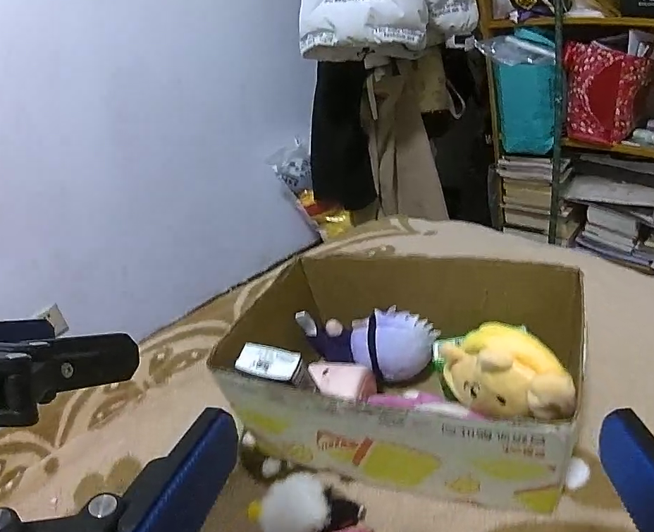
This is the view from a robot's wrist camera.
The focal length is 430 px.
- From the camera's point of view, which is nearer: point column 547, row 56 or the fluffy white toy located at column 291, row 514?
- the fluffy white toy located at column 291, row 514
- Checking: how far is the fluffy white toy located at column 291, row 514 from point column 512, row 82, in mm?
- 1034 mm
- Can you tell how far point column 512, row 82 is from the camera, in mm?
- 935 mm
- If you measured straight from point column 259, row 27 to point column 617, row 151 with a ruler, what would you get, in mm?
- 1109 mm
- So how far away from us is point column 335, row 440 in this picture, in mm?
- 274 mm
- Distance of point column 617, row 151 from the lens, in mm?
- 888 mm
- Next: point column 259, row 27 or point column 516, row 97, which is closer to the camera?
- point column 516, row 97
